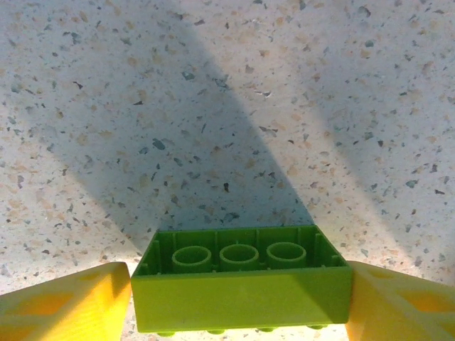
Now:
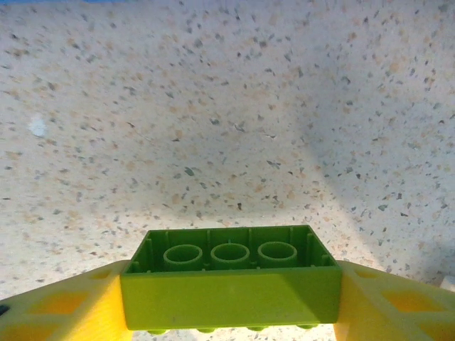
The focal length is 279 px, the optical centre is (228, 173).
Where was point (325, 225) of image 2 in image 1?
[338, 208]
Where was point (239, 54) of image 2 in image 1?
out of view
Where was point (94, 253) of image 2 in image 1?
[47, 251]
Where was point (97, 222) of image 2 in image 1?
[46, 213]
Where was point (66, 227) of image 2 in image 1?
[8, 221]
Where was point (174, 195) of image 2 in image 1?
[141, 175]
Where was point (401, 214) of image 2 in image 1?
[435, 191]
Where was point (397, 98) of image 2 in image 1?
[435, 34]
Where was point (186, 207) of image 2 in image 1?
[158, 191]
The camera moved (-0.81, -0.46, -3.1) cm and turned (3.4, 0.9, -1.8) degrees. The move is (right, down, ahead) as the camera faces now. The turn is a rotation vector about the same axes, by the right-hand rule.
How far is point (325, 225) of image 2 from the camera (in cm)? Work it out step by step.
Same point in image 1: (338, 208)
Lens distortion: small
Without the rotation = (338, 208) rotated by (-3.4, -0.9, 1.8) degrees = (333, 228)
Disparity in x = 333 - 325 = 8 px, too small to triangulate
Depth by eye ≈ 13.9 cm
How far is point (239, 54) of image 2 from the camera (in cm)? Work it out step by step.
Same point in image 1: out of view, so can't triangulate
Depth by eye ≈ 12.5 cm
